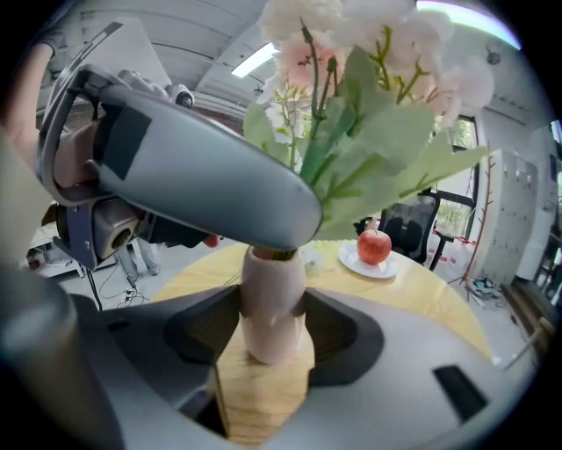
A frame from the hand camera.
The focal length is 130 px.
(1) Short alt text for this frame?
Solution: Gripper fingers around a vase on a table
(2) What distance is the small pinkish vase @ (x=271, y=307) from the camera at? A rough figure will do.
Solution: 7 cm
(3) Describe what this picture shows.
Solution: A wide-angle view from a gripper with its fingers around a pale vase of artificial-looking flowers on a round wooden table, with an apple on a white plate behind it in an office or lab space.
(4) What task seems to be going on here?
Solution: Gripping a flower vase
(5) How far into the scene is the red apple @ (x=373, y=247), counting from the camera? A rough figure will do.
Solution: 24 cm
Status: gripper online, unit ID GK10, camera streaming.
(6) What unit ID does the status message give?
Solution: GK10
